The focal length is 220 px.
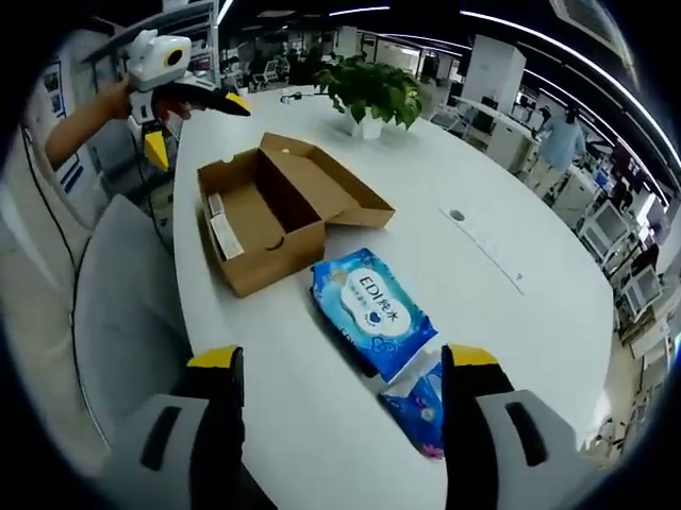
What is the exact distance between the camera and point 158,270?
32.2 centimetres

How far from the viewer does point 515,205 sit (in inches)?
22.28

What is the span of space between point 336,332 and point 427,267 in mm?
199

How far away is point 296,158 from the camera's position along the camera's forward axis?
0.50 meters

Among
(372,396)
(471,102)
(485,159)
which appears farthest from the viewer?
(471,102)

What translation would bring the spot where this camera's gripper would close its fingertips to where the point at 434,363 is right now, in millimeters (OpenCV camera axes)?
(101, 81, 102)

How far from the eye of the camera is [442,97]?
12.717ft

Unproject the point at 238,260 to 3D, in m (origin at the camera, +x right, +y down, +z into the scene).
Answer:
(-0.128, 0.012, 0.261)

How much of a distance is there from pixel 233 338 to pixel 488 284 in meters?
0.45

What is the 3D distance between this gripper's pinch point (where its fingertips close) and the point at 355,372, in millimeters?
172

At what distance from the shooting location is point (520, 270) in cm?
39.4

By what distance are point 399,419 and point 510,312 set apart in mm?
288

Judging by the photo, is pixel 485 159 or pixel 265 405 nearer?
pixel 265 405

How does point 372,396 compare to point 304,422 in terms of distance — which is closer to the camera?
point 304,422

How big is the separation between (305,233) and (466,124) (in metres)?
4.46

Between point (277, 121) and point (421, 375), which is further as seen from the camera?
point (277, 121)

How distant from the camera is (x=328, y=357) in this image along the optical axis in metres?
0.28

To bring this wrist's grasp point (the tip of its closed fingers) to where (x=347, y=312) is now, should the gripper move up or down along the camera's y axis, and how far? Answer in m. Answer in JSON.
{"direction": "down", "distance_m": 0.023}

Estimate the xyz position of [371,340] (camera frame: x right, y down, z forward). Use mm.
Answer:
(37, 107, 253)

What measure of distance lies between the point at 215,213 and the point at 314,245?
8.75 inches

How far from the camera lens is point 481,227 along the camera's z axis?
46.9 centimetres

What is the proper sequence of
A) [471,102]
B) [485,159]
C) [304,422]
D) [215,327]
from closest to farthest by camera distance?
[304,422], [215,327], [485,159], [471,102]

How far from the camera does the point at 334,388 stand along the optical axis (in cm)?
24.9

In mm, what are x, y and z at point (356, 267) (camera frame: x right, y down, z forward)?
(23, 23, 326)

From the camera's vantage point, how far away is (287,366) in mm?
263

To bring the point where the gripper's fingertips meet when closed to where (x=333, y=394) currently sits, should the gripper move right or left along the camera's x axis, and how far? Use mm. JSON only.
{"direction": "left", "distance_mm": 21}

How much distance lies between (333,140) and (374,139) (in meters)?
0.15
